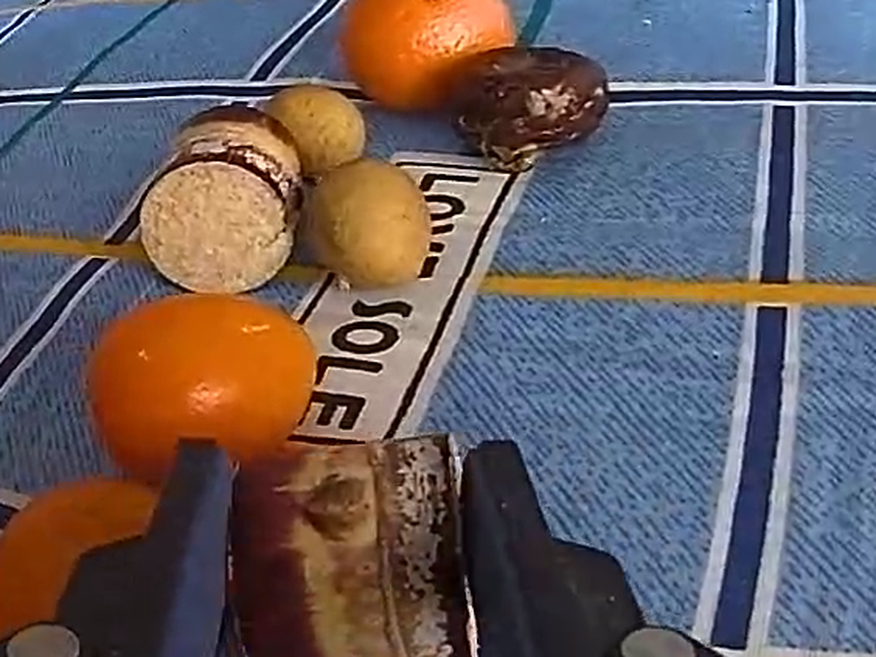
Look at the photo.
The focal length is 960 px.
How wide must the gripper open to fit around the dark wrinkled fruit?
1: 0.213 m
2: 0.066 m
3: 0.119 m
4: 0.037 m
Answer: 4
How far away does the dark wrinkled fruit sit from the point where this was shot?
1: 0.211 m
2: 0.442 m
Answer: 1
